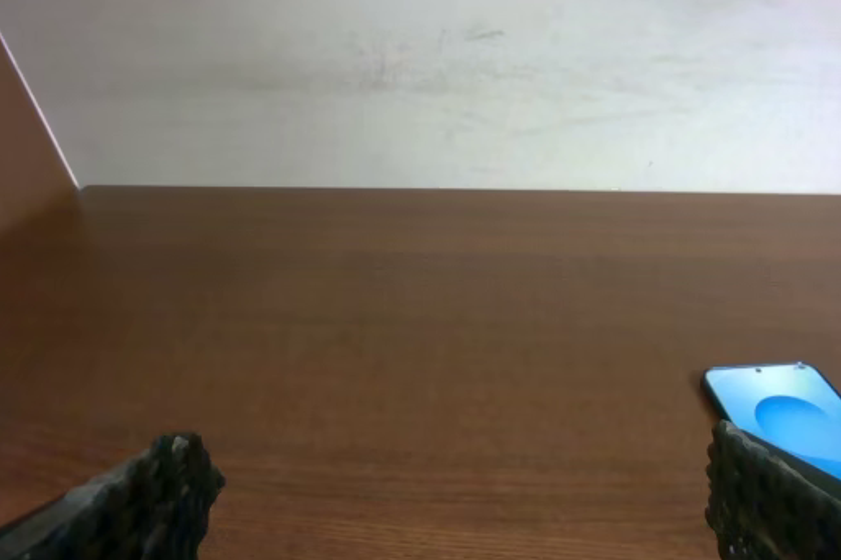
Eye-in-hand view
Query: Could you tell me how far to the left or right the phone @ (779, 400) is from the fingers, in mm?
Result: right by 193
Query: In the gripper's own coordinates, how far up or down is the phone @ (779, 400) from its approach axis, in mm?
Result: down by 140
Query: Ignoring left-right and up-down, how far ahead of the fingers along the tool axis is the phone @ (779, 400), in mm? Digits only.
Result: 186
